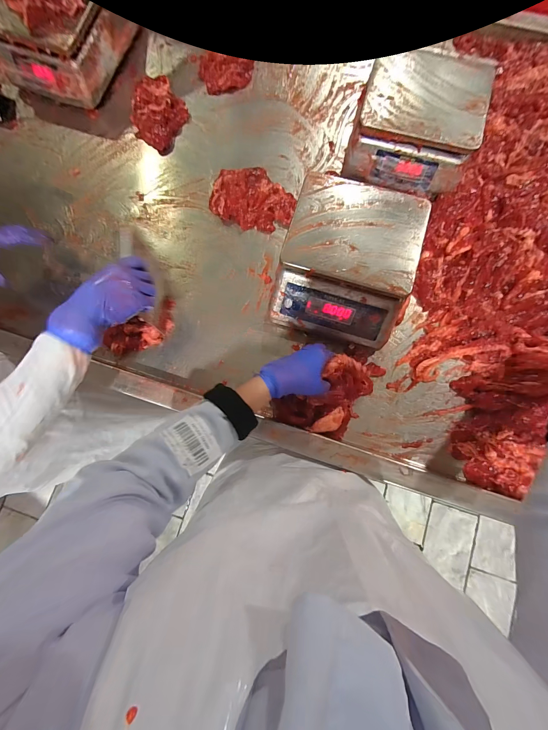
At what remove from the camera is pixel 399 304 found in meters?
0.500

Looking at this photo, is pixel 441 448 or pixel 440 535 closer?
pixel 441 448

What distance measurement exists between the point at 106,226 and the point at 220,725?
2.492ft

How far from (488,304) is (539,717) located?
0.576 meters

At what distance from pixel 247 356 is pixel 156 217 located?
0.367 metres

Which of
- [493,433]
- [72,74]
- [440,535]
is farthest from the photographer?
[440,535]

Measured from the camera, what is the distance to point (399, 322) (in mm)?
584

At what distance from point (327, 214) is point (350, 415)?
354mm

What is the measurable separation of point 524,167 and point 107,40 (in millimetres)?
914

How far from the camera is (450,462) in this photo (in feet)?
1.721

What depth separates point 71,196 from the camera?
651 mm

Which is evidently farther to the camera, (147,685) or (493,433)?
(493,433)

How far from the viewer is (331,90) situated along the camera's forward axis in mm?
680

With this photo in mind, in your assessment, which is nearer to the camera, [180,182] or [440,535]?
[180,182]

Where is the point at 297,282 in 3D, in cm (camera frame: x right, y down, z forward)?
(4.1, -14.4, 51.4)

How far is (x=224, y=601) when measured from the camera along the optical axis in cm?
16.5

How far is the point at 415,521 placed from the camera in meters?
1.246

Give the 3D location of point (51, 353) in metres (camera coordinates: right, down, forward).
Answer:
(-0.289, -0.015, 0.384)

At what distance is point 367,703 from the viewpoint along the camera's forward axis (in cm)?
11.7

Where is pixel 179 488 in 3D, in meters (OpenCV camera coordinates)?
(-0.109, 0.142, 0.338)

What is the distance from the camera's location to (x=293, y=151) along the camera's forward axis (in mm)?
666

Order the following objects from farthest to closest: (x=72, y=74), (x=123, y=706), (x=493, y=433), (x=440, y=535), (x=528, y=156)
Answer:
(x=440, y=535) > (x=72, y=74) > (x=528, y=156) > (x=493, y=433) > (x=123, y=706)

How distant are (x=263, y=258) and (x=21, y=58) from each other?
67.7cm
